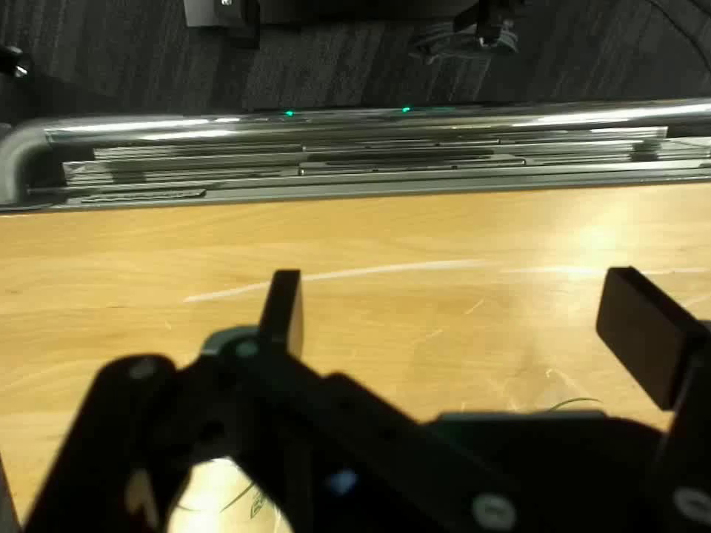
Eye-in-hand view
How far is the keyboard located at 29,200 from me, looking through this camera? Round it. I don't see the keyboard anywhere in the frame.
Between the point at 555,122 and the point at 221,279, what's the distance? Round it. 29 centimeters.
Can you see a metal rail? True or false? True.
